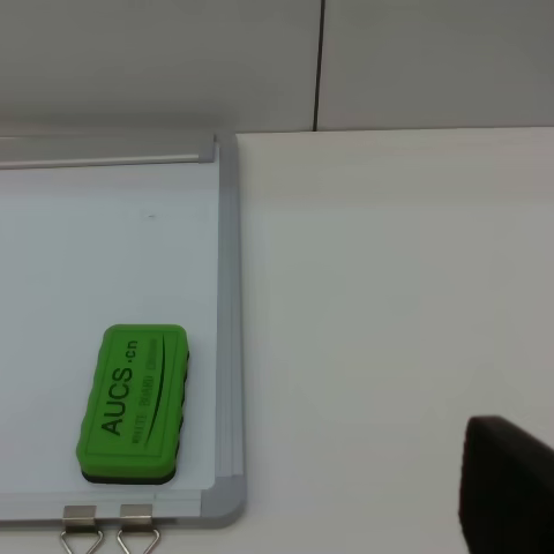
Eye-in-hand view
(1) Which direction, left or right, aligns the end effector with the eraser? Tell me briefly.
Solution: I'd say left.
(2) 5 in forward along the gripper axis — would that still leave it short of the eraser?
Solution: yes
